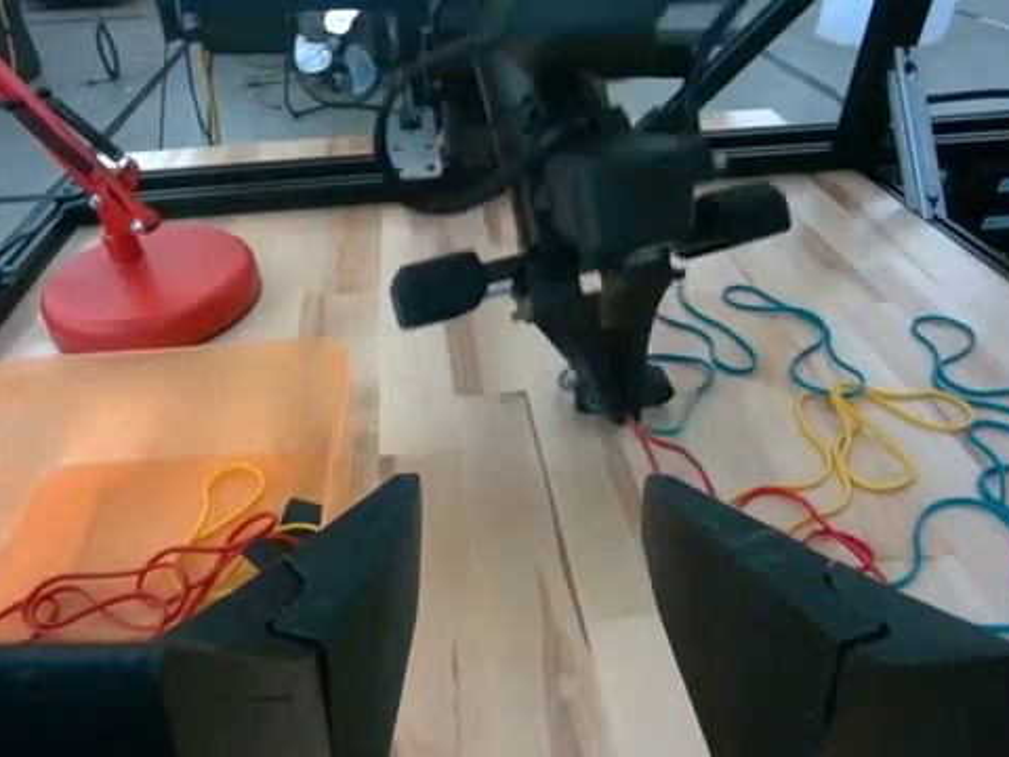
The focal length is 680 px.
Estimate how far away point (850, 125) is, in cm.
61.9
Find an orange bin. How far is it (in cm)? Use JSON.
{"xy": [43, 484], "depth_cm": 35.6}
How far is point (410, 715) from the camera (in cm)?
25.9
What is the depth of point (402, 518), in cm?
8.8
